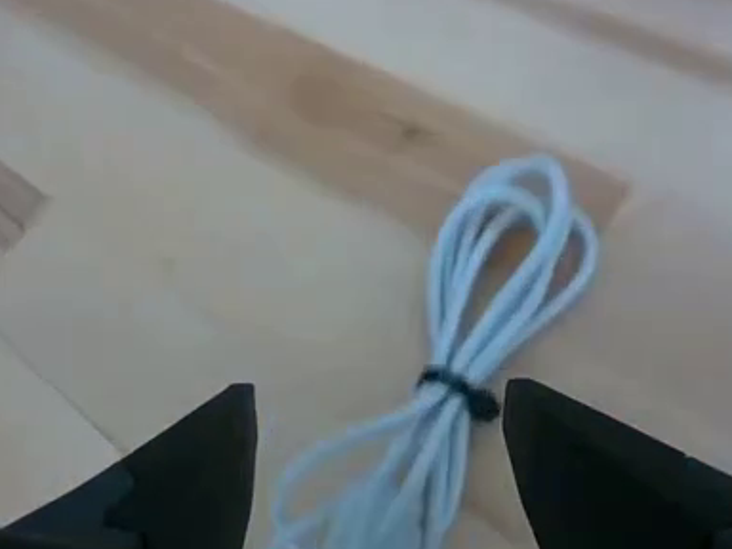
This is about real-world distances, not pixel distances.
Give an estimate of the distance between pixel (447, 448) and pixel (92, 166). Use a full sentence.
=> The distance of pixel (447, 448) from pixel (92, 166) is about 14.3 cm.
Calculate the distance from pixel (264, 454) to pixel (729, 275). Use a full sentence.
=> From pixel (264, 454) to pixel (729, 275) it is 11.5 cm.
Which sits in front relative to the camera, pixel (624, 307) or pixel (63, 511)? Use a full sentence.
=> Weighing pixel (624, 307) against pixel (63, 511) for camera distance, the nearer is pixel (63, 511).
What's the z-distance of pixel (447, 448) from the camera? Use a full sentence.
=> Looking through the camera, pixel (447, 448) is about 13.1 cm away.
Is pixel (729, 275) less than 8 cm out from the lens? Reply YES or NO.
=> NO
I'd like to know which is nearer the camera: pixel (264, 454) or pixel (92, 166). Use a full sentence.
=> Checking pixel (264, 454) against pixel (92, 166), the one with less depth is pixel (264, 454).
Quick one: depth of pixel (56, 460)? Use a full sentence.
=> Pixel (56, 460) is at a depth of 16.1 cm.
